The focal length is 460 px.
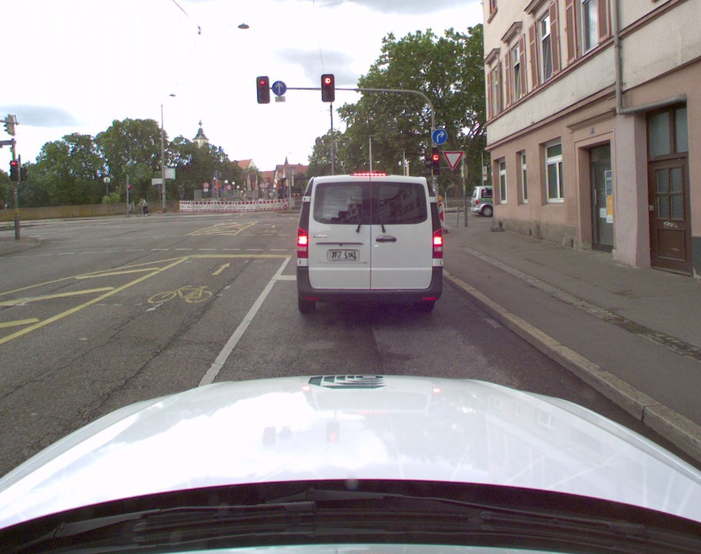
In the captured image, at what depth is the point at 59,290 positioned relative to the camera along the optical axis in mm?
8009

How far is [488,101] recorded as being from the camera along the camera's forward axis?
18582 mm

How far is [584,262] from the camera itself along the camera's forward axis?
9.85 m

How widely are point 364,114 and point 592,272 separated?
1409 inches

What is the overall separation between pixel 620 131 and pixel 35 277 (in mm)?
12463

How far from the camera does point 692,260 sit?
25.9ft

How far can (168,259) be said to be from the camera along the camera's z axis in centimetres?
1139

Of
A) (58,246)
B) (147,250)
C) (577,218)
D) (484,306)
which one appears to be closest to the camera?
(484,306)

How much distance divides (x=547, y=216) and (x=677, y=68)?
624 centimetres

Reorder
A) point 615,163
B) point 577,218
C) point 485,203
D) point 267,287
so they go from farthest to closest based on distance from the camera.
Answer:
point 485,203 > point 577,218 > point 615,163 > point 267,287

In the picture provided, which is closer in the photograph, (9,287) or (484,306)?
(484,306)

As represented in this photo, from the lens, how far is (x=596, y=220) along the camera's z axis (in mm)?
11278

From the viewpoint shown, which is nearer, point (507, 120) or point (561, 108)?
point (561, 108)

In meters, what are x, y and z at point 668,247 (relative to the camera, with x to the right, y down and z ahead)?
(5.93, -0.59, 8.72)

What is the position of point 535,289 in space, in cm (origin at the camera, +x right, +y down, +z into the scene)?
(291, 16, 746)

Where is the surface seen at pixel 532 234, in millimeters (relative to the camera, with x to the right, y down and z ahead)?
(5820, -1425, 14829)

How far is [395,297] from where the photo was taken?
571 centimetres

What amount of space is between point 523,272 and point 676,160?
3338 mm

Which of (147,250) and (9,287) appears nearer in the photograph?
(9,287)

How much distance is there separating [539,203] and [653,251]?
5.25 m

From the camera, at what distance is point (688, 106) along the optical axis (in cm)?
736

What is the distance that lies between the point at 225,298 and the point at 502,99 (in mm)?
13953

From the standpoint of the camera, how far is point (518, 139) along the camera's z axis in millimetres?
15383
